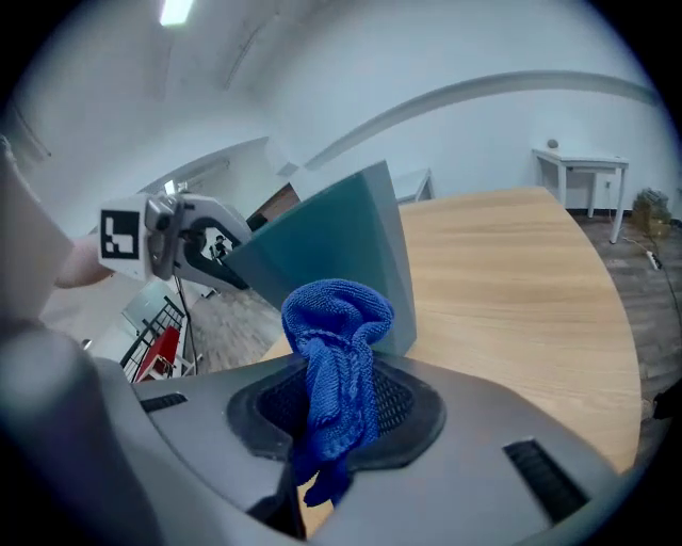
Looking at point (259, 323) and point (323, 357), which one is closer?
point (323, 357)

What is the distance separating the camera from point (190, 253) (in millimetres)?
162

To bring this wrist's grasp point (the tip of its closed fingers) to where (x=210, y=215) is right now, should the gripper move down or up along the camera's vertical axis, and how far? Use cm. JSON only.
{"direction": "up", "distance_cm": 11.8}

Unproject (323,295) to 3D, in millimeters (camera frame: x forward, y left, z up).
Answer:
(96, 9, -15)

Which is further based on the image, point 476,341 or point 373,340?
point 476,341

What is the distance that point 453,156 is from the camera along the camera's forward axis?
4.267 ft

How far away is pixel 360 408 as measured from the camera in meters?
0.067

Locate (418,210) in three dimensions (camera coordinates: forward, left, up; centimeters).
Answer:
(72.4, -39.9, 30.1)

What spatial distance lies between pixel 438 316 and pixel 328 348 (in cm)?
28.8

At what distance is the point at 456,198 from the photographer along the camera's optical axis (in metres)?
0.628

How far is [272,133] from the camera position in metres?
1.921

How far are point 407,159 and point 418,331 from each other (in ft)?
6.766

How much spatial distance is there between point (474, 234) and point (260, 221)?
250.5 centimetres

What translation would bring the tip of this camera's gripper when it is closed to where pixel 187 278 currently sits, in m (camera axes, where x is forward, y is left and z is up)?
(0.060, 0.190, 0.043)

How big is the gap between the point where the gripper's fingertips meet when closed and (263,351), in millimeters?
2036

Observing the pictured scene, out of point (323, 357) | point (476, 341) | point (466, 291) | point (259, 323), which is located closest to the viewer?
point (323, 357)

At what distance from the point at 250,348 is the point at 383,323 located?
2.315 metres

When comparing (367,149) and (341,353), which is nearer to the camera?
(341,353)

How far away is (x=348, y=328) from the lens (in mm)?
94

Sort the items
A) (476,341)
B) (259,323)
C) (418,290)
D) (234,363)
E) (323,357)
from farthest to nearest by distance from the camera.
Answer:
(259,323) → (234,363) → (418,290) → (476,341) → (323,357)

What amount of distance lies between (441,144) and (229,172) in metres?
4.366

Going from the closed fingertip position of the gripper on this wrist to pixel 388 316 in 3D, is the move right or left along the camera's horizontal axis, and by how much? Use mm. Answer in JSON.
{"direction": "right", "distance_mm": 38}

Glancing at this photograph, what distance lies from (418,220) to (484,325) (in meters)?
0.536

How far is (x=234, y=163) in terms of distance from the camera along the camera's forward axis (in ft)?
9.502

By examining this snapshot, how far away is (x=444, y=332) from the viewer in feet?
0.834

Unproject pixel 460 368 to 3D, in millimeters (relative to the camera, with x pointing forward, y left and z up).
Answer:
(201, -200, -157)

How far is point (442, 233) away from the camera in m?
0.484
